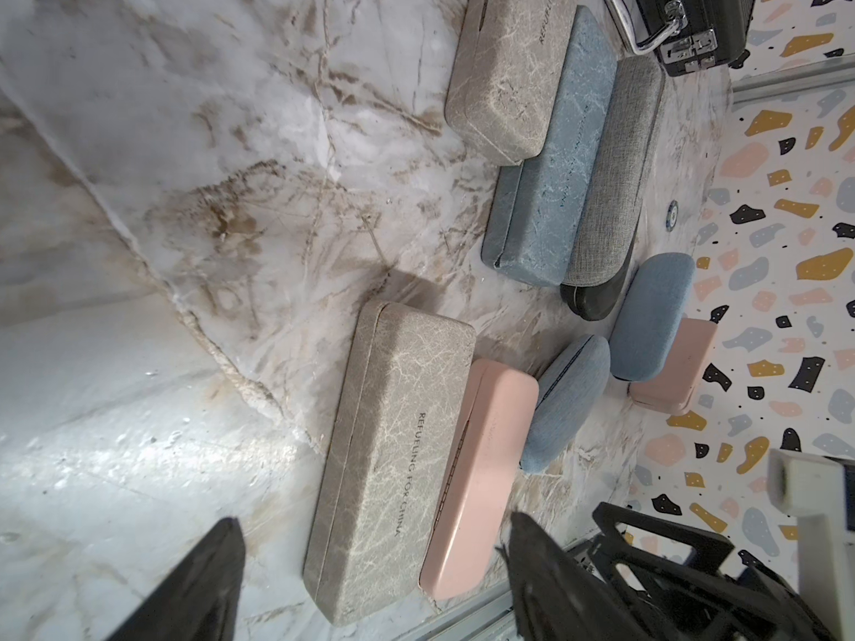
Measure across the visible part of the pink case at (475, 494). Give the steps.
Physical span ≈ 15.7 cm
Opposite edges: (450, 597), (508, 367)
Span in pixels = √((508 - 450)² + (597 - 367)²) = 237 px
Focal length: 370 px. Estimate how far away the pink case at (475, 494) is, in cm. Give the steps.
Distance = focal length × physical span / span in pixels = 370 × 15.7 / 237 = 24.5 cm
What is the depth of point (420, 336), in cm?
18.8
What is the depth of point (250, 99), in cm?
14.9
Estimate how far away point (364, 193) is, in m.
0.192
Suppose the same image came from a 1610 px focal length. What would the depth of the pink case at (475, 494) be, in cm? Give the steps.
Distance = focal length × physical span / span in pixels = 1610 × 15.7 / 237 = 106.7 cm
